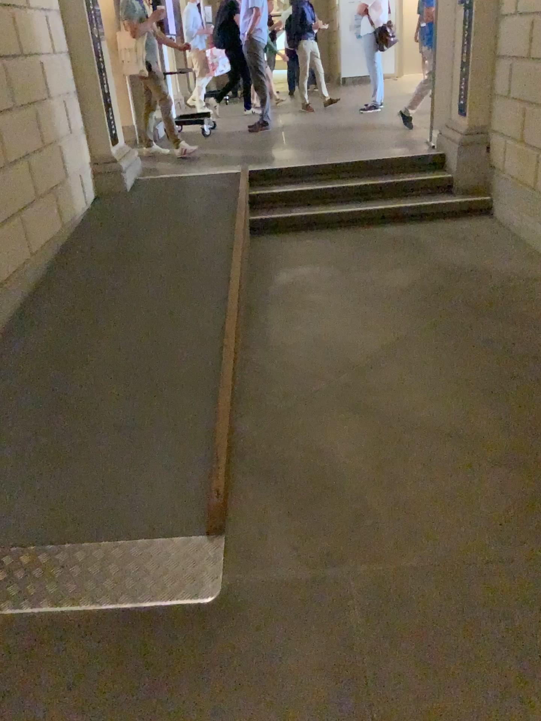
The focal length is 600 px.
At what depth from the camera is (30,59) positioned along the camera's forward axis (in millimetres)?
3871

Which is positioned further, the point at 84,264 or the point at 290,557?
the point at 84,264

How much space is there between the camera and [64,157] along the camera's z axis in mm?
4418

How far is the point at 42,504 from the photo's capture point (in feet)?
7.21

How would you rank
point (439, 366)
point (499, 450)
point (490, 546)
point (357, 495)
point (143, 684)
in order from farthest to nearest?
point (439, 366), point (499, 450), point (357, 495), point (490, 546), point (143, 684)

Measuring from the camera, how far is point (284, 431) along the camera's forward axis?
2547 mm

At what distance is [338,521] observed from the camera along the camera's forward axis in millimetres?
2045

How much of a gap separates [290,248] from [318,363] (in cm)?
197

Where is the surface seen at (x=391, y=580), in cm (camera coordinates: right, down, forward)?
(37, 68, 180)

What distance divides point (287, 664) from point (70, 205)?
3797mm

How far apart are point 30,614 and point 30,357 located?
1.57 meters

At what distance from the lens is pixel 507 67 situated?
4.58m

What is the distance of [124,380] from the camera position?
2.83 m

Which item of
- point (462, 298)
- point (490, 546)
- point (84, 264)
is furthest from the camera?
point (84, 264)

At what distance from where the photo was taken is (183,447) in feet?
7.85

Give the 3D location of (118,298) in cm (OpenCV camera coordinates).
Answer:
(-90, -32, 357)

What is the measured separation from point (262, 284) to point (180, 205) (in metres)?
1.29

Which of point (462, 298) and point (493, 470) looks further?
point (462, 298)

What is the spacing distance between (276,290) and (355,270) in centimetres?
62

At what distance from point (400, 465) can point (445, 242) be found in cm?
281

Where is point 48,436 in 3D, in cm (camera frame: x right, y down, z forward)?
(-93, 35, 253)

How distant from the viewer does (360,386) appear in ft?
9.27

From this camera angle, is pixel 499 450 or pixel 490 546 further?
pixel 499 450
